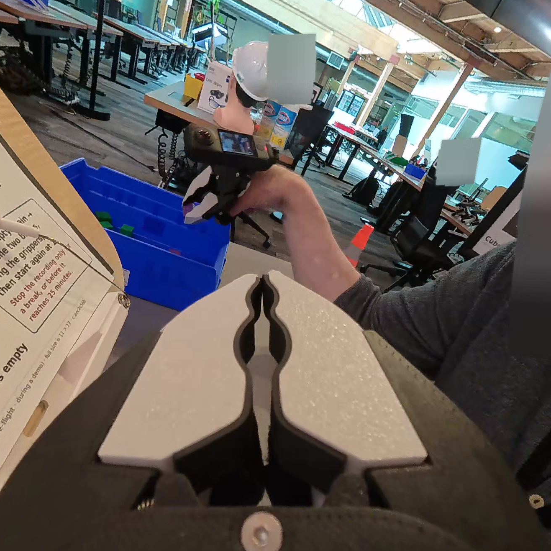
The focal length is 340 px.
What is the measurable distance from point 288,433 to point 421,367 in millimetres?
446

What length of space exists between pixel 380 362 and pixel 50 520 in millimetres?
73

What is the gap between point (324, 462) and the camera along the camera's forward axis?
63 millimetres

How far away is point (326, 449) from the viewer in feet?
0.205

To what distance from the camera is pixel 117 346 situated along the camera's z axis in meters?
0.420

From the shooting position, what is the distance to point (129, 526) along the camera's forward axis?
46 mm

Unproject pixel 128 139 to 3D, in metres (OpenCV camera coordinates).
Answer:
(-1.507, -1.361, 3.529)

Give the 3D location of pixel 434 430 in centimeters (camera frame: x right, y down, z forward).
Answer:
(3.2, 3.2, 6.7)

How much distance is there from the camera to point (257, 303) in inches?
4.44

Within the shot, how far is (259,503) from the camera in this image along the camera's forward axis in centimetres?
32.6

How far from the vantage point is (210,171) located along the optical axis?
0.535 m

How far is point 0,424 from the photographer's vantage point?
13.8 centimetres

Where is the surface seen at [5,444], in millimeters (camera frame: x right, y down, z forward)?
(-118, 74, 136)

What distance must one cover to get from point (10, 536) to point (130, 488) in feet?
0.059

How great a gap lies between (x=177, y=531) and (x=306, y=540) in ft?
0.062

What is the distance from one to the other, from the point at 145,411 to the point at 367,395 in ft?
0.160

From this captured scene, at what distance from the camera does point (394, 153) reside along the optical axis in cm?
468.4
